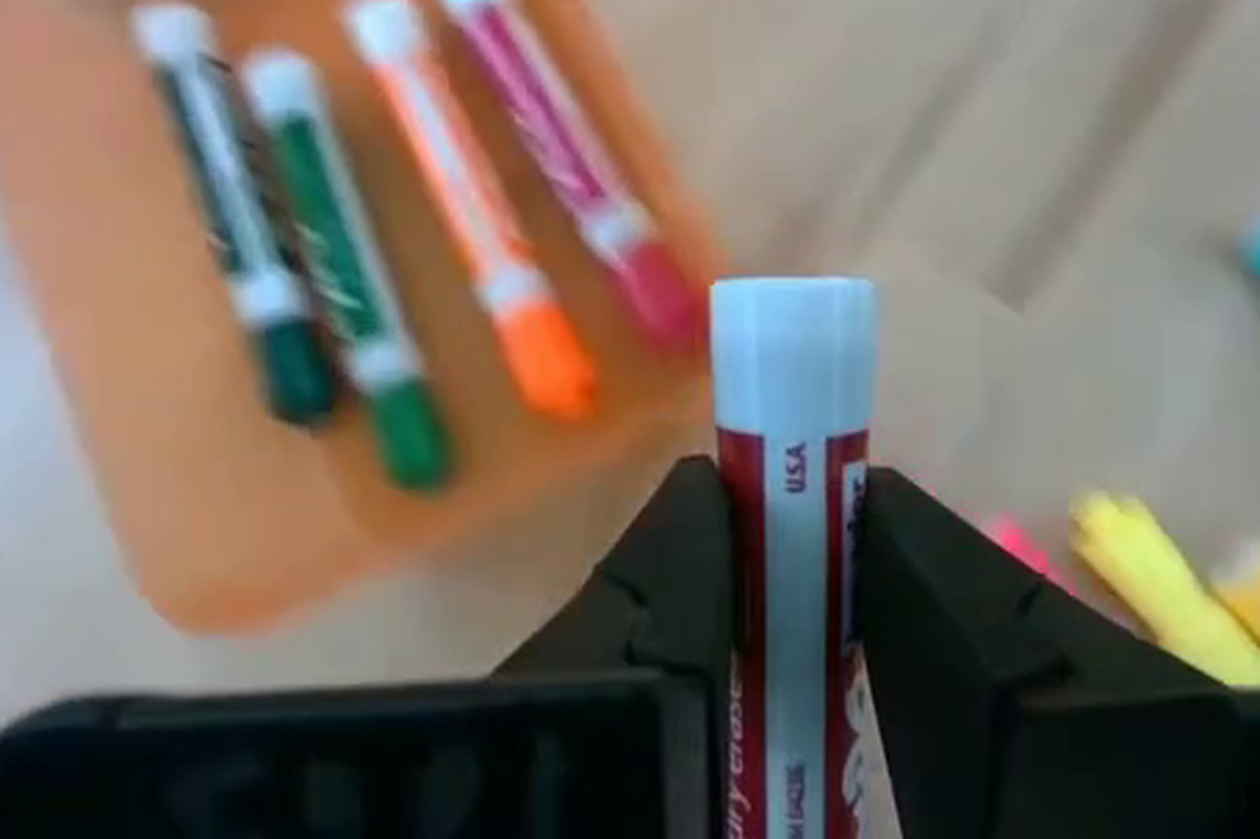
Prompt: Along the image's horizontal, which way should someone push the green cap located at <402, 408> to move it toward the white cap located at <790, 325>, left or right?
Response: Right

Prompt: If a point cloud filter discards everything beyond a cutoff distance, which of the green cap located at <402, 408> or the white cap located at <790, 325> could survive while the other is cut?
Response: The white cap

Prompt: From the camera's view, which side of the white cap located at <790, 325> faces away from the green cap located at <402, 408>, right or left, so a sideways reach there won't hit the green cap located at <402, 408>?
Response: Right

